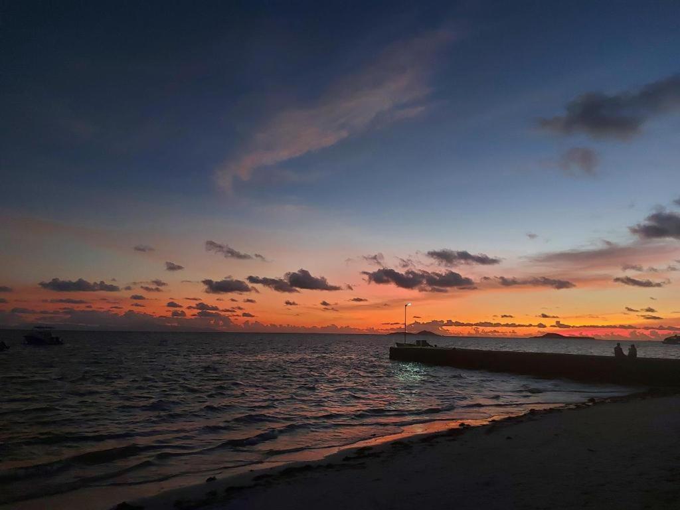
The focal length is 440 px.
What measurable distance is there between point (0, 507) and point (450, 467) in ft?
36.5

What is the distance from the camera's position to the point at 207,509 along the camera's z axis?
925cm

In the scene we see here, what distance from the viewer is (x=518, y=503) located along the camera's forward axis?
324 inches

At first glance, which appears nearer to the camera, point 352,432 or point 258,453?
point 258,453

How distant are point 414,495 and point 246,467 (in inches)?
248

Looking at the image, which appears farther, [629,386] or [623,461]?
[629,386]

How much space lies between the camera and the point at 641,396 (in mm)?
28406

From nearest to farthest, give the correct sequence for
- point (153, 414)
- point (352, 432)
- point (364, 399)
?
point (352, 432)
point (153, 414)
point (364, 399)

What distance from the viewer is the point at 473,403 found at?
28078mm

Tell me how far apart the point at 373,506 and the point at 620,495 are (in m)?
4.60

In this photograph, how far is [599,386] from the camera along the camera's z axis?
3991cm

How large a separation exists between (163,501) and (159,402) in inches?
717

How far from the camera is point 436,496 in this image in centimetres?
913

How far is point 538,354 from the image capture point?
56.4 meters

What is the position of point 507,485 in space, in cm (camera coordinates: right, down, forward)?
(360, 496, 944)

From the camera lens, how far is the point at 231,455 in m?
15.2

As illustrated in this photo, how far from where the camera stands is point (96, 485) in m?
12.3

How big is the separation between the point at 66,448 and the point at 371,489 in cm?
1253

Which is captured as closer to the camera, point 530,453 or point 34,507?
point 34,507

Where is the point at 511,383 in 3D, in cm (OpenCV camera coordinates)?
(1672, 1251, 4275)

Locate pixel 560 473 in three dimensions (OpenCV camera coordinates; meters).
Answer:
(5.05, 5.00, 10.03)

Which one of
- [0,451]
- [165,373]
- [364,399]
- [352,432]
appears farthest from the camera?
[165,373]

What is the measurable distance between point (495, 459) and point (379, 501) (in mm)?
4607
